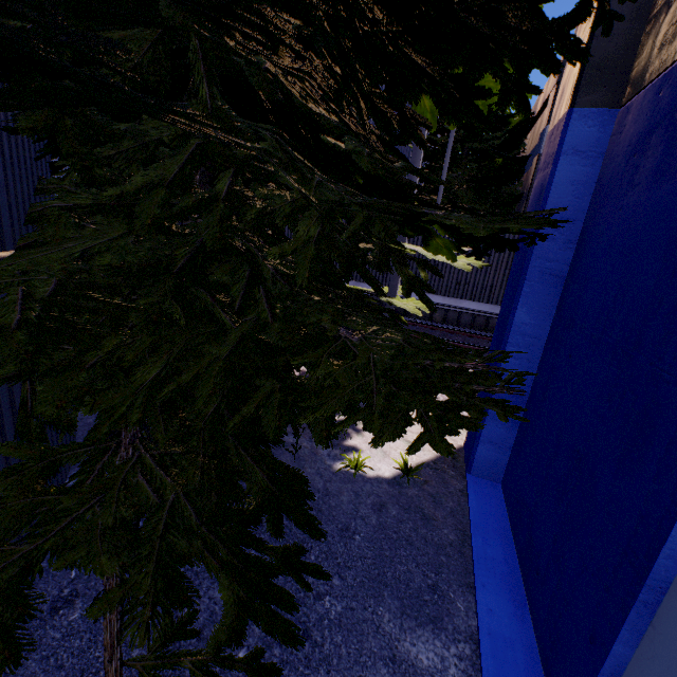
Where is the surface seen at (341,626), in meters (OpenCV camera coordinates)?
(0.02, 2.57, 3.02)

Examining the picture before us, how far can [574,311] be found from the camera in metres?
3.79

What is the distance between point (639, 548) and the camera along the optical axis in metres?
2.06

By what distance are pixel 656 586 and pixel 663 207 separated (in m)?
2.57

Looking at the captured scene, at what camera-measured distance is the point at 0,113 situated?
8.43 feet

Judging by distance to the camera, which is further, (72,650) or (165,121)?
(72,650)

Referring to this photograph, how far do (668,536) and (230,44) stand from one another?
3.98 meters

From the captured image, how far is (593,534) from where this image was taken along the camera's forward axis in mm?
2551

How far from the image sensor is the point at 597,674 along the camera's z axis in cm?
220

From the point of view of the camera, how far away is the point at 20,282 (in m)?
1.90

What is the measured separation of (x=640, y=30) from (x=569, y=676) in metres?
6.03

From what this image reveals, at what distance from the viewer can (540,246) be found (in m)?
4.31

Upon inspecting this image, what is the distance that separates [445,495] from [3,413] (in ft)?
16.4

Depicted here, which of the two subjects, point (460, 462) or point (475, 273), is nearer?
point (460, 462)

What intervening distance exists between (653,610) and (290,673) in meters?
2.54

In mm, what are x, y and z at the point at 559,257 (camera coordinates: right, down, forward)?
(2782, -1021, 4270)

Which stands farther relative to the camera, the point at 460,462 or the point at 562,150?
the point at 460,462

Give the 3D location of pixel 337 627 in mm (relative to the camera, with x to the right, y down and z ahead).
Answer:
(-5, 2572, 3010)

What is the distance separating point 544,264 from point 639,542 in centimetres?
325

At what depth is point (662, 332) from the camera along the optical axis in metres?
2.27

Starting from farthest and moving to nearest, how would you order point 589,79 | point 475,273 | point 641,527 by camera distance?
1. point 475,273
2. point 589,79
3. point 641,527

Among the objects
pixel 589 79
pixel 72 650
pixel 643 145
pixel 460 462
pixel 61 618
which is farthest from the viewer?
pixel 460 462

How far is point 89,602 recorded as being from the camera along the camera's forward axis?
9.66 ft
